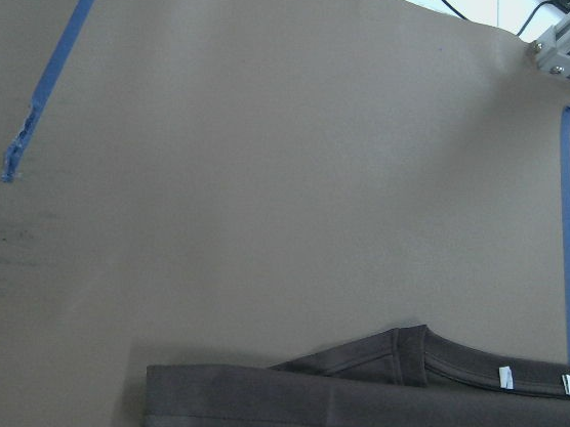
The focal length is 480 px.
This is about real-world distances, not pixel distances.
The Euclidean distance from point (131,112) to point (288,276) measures 155 mm.
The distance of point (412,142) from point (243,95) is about 135 mm.
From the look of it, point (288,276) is 311 mm from the camera.
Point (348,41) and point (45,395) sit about 333 mm from each other.
